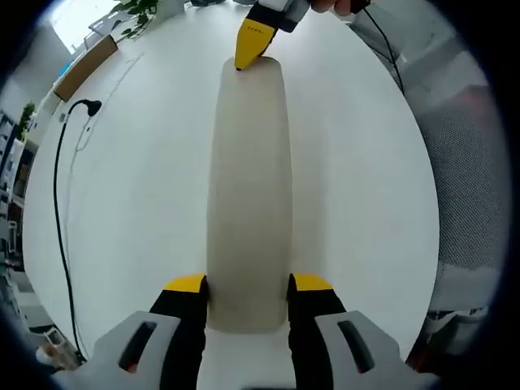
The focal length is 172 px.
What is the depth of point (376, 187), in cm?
14.8
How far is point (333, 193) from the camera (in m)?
0.147
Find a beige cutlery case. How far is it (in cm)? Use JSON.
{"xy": [248, 179], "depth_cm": 10.4}
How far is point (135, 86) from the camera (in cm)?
20.1
